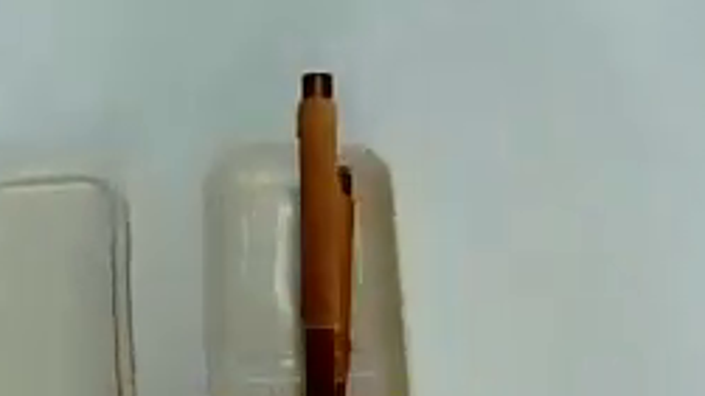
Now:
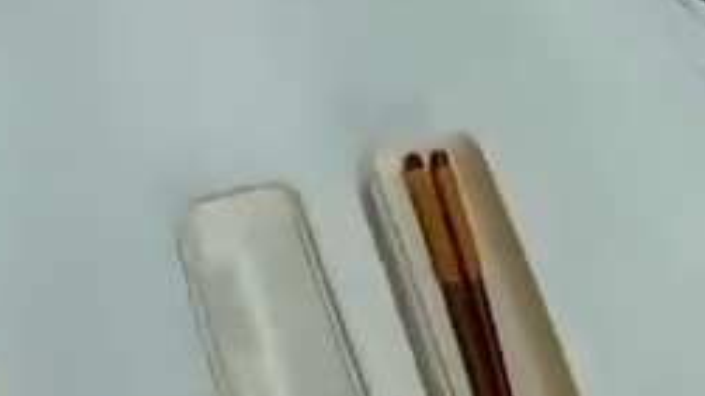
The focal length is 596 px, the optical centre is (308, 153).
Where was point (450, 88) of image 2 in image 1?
[407, 72]
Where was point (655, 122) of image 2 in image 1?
out of view
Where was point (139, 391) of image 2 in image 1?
out of view
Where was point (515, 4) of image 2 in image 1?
out of view
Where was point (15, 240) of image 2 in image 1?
out of view
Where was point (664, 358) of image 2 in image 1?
out of view
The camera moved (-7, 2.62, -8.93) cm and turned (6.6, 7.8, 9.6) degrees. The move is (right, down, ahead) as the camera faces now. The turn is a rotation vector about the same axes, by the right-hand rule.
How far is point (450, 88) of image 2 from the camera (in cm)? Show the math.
Same point in image 1: (407, 72)
Lens distortion: small
Corrected for the turn = (407, 72) rotated by (-6.6, -7.8, -9.6) degrees = (316, 133)
Disparity in x = 316 - 450 = -134 px
Pixels from centre = 316 - 308 = 8 px
Depth = (focal length · move right - pixels from centre · move ahead) / disparity = (596 · (-7) - 8 · (-8.93)) / (-134) = (-4172 - (-71.44)) / (-134) = -4100.56 / (-134) = 30.6 cm
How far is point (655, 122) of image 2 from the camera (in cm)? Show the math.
Same point in image 1: out of view, so can't triangulate
Depth by eye ≈ 30.6 cm
